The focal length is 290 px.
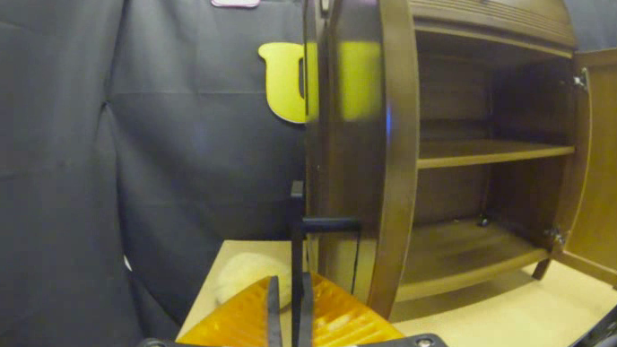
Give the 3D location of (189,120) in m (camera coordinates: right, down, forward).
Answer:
(-0.351, -0.171, 0.781)

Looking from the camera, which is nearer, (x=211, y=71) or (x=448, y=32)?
(x=448, y=32)

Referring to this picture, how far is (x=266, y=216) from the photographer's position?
90.3cm

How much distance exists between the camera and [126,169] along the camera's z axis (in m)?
0.762

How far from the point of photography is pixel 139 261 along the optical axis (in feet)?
2.727

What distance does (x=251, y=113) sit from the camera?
2.692ft

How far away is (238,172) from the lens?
849mm

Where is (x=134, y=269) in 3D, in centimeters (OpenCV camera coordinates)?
(-59.4, 41.5, 83.3)

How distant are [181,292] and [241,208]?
18.18 inches

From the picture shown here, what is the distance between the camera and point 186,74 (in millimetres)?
747

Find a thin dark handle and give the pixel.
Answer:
(298, 255)

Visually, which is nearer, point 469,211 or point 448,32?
point 448,32

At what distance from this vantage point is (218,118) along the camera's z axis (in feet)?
2.626

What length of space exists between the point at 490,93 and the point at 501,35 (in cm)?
39.1

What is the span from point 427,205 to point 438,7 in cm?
60.4

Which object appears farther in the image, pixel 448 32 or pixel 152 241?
pixel 152 241

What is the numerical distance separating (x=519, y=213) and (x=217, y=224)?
2.963 ft

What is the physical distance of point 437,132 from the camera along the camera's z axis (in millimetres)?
690
